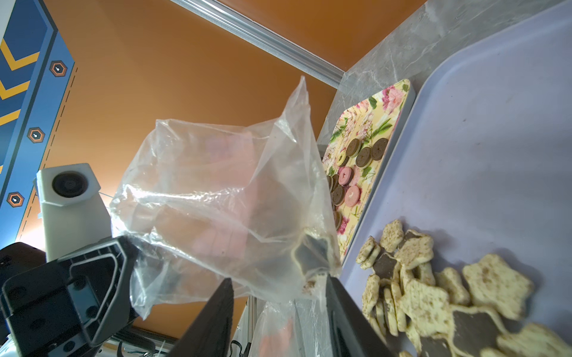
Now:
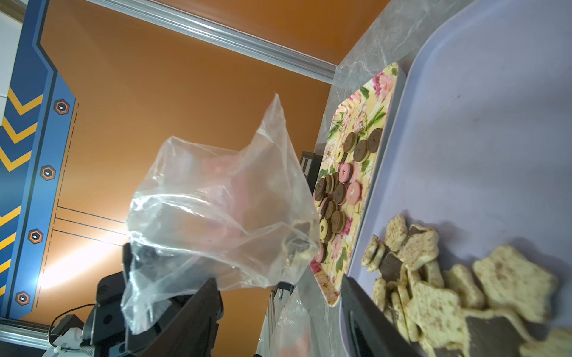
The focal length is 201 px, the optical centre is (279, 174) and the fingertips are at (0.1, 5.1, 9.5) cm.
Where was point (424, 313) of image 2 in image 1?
[415, 306]
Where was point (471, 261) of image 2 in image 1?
[461, 266]
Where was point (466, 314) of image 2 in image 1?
[454, 309]
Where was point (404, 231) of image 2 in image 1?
[400, 235]
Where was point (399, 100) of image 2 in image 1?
[407, 115]
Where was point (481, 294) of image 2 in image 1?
[467, 294]
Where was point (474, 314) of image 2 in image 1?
[461, 309]
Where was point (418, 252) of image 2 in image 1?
[414, 254]
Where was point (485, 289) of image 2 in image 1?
[471, 290]
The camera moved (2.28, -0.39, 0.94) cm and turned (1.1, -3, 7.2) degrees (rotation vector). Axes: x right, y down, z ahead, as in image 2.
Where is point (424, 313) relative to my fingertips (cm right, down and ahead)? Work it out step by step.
Same point in image 1: (415, 306)
Lens distortion: small
Without the rotation = (415, 306) rotated by (-1.1, 3, -7.2) degrees = (450, 297)
Shift in x = 450 - 424 = 26 px
Pixels from centre = 450 - 279 = 171 px
Depth = (focal length * move right - pixels from centre * move ahead) / shift = (201 * 2.28 - 171 * 0.94) / 26 = (458.28 - 160.74) / 26 = 297.54 / 26 = 11.4 cm
Right of the camera ~ 8.2 cm
Down from the camera ~ 7.4 cm
From the fingertips = (right, down, depth) - fingertips = (8.2, 7.4, 11.4) - (0.1, 5.1, 9.5) = (8.1, 2.3, 1.9) cm
Between the fingers? no
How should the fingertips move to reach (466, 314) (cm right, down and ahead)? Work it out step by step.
Same point in image 1: (454, 309)
Lens distortion: small
Without the rotation = (454, 309) rotated by (-1.1, 3, -7.2) degrees = (493, 297)
Shift in x = 493 - 466 = 27 px
Pixels from centre = 493 - 279 = 214 px
Depth = (focal length * move right - pixels from centre * move ahead) / shift = (201 * 2.28 - 214 * 0.94) / 27 = (458.28 - 201.16) / 27 = 257.12 / 27 = 9.5 cm
Right of the camera ~ 8.9 cm
Down from the camera ~ 6.3 cm
From the fingertips = (right, down, depth) - fingertips = (8.9, 6.3, 9.5) - (0.1, 5.1, 9.5) = (8.8, 1.2, 0.0) cm
Between the fingers? no
